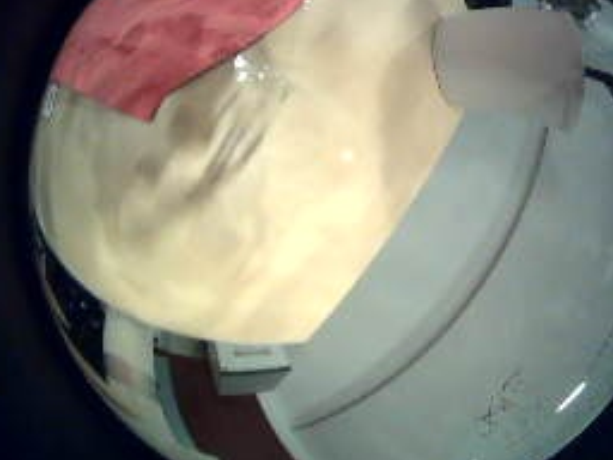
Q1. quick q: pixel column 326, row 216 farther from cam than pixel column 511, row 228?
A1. no

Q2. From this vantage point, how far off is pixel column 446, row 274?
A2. 53.3 cm

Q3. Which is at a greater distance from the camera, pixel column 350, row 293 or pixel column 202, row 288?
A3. pixel column 350, row 293

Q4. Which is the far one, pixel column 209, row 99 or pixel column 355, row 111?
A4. pixel column 355, row 111

